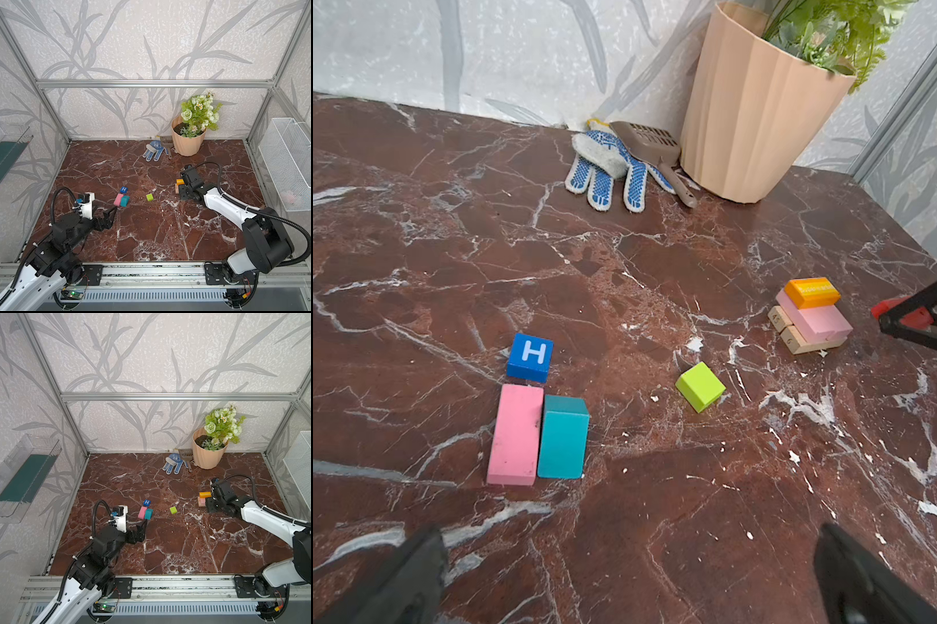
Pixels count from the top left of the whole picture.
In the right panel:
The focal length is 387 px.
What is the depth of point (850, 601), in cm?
8.0
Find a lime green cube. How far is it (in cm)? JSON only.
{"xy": [700, 386], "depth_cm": 32.3}
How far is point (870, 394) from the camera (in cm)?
40.7
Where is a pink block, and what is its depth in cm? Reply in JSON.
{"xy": [515, 435], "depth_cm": 25.4}
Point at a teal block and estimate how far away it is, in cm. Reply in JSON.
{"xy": [564, 438], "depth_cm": 25.9}
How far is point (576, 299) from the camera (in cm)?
36.4
